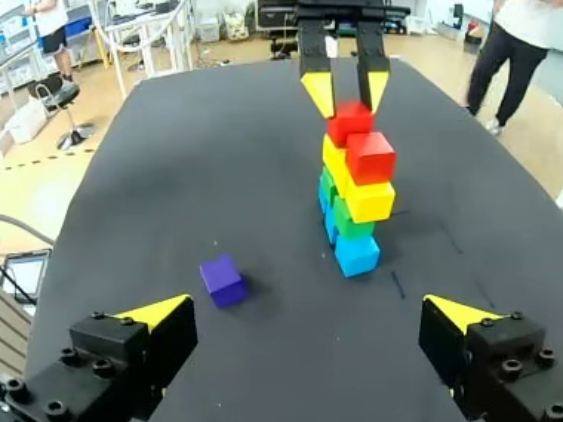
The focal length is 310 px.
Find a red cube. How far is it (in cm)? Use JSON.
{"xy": [371, 156], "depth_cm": 22.8}
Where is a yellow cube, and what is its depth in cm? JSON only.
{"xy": [371, 200], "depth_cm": 23.9}
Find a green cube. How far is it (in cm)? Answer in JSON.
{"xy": [350, 230], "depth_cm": 26.8}
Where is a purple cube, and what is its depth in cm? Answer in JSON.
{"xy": [222, 279], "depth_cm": 24.1}
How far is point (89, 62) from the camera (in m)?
3.158
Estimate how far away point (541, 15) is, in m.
1.123
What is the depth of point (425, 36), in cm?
402.0
